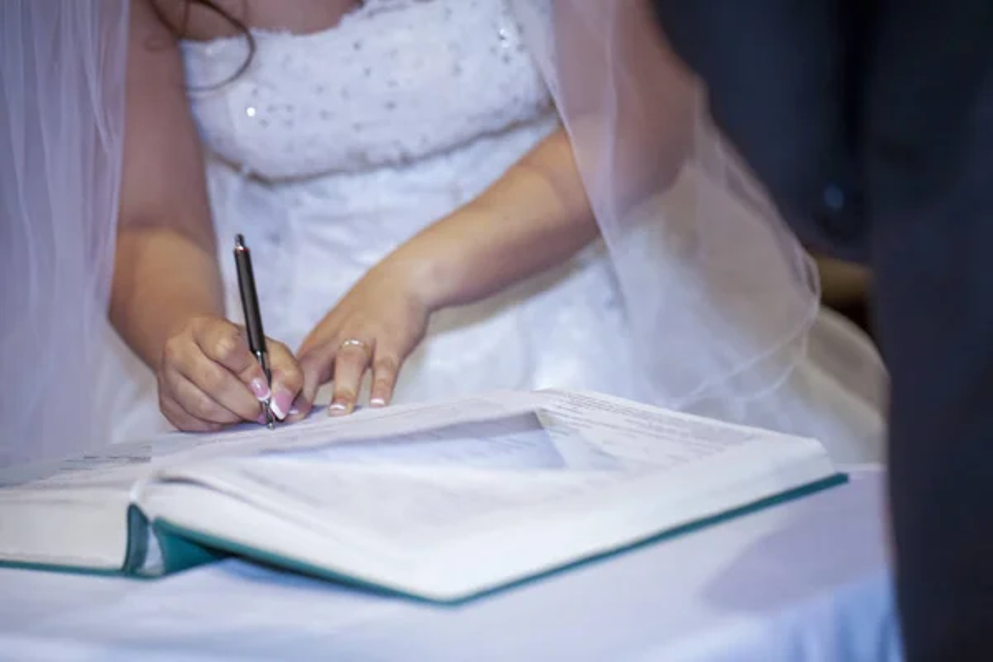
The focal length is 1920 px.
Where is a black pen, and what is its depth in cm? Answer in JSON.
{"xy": [254, 320], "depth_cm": 128.8}
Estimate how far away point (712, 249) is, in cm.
154.8
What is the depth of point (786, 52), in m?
0.757
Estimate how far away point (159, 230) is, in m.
1.633
